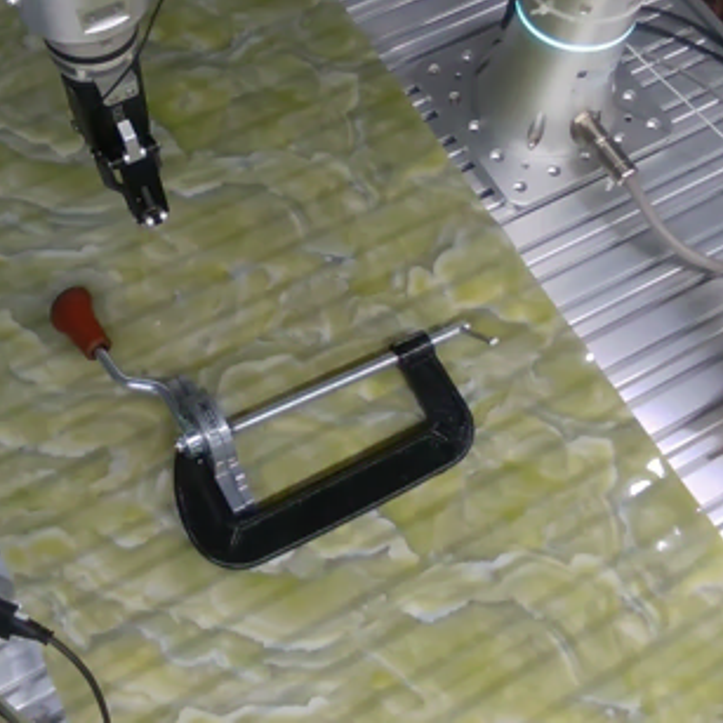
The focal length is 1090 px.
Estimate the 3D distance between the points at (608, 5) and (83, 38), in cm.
53.3
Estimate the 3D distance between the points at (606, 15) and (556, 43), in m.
0.059
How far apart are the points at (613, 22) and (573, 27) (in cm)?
3.8
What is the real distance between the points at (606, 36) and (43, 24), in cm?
58.3
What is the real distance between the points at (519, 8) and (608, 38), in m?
0.095
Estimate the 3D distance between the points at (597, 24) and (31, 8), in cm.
57.1
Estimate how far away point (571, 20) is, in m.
1.046
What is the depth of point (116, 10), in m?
0.723
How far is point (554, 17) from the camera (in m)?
1.053
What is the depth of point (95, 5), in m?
0.709
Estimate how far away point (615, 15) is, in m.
1.039
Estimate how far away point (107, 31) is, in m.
0.733
